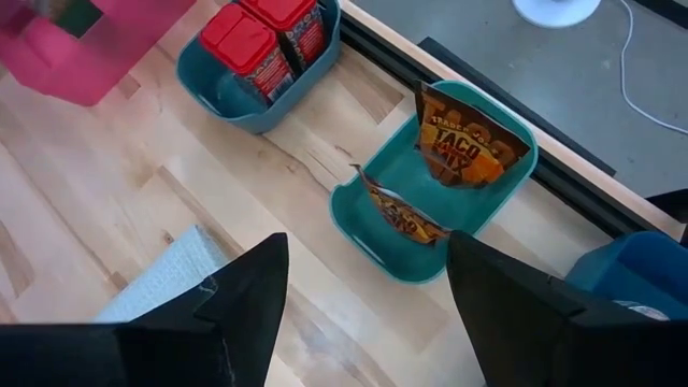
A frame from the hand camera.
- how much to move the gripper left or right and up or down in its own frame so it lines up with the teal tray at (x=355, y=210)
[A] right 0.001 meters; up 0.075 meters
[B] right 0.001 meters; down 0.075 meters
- [B] right 0.001 meters; down 0.075 meters
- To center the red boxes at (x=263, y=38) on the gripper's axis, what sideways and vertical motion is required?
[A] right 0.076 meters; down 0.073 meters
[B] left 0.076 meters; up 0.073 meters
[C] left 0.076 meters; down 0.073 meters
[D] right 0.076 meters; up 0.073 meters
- [B] left 0.076 meters; up 0.073 meters
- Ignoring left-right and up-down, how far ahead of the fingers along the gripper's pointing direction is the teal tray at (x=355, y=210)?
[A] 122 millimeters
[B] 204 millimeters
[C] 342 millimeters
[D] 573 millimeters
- [B] 204 millimeters
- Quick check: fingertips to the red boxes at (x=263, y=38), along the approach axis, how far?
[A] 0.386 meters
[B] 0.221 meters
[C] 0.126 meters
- [B] 0.221 meters
